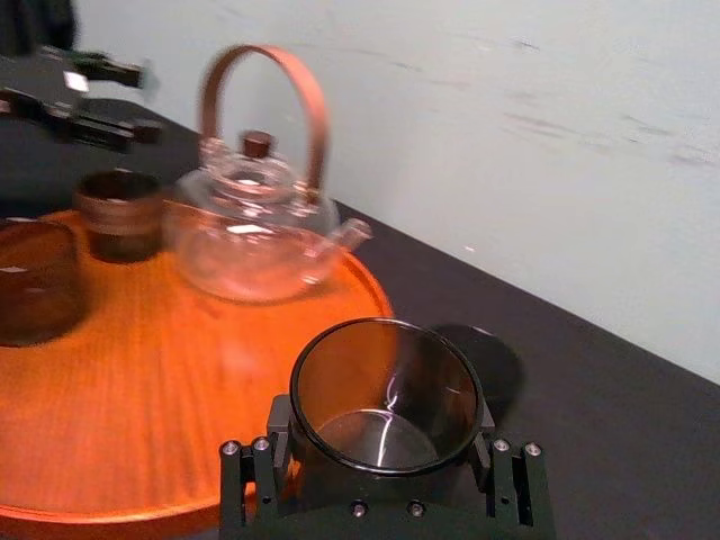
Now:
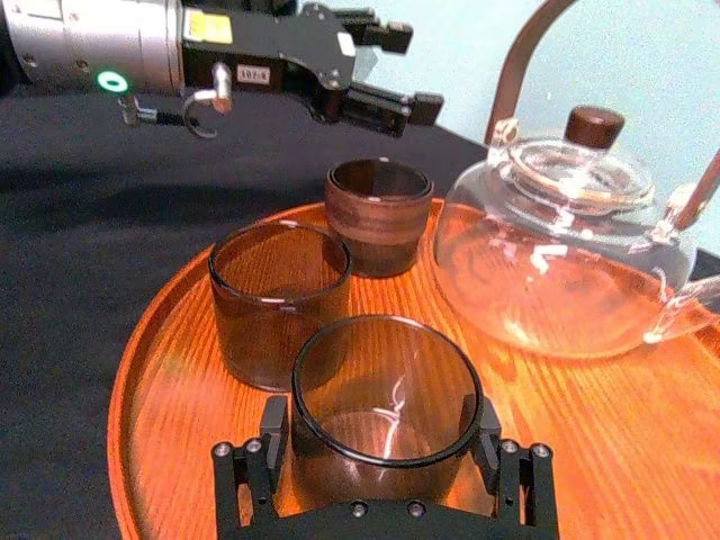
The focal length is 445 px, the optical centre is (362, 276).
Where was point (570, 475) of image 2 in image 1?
[247, 365]
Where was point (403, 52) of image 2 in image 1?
[135, 85]
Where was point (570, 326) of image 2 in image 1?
[255, 276]
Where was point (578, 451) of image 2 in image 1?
[257, 352]
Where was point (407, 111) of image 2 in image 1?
[130, 134]
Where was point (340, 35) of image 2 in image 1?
[66, 74]
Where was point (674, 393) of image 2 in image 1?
[333, 313]
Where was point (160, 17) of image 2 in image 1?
out of view
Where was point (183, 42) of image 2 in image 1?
out of view
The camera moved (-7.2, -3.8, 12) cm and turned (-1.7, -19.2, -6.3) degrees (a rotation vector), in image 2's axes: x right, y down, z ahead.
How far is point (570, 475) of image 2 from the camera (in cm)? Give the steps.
Match in image 1: (247, 365)
Lens distortion: small
Without the rotation = (247, 365) rotated by (1.7, 19.2, 6.3) degrees = (391, 344)
Shift in x = 391 - 570 = -179 px
Pixels from centre = 391 - 362 = 29 px
Depth = (focal length * move right - pixels from centre * move ahead) / shift = (445 * (-7.2) - 29 * 12) / (-179) = (-3204 - 348) / (-179) = -3552 / (-179) = 19.8 cm
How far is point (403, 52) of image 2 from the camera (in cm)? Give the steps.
Match in image 1: (135, 85)
Lens distortion: small
Without the rotation = (135, 85) rotated by (1.7, 19.2, 6.3) degrees = (319, 74)
Shift in x = 319 - 403 = -84 px
Pixels from centre = 319 - 362 = -43 px
Depth = (focal length * move right - pixels from centre * move ahead) / shift = (445 * (-7.2) - (-43) * 12) / (-84) = (-3204 - (-516)) / (-84) = -2688 / (-84) = 32.0 cm
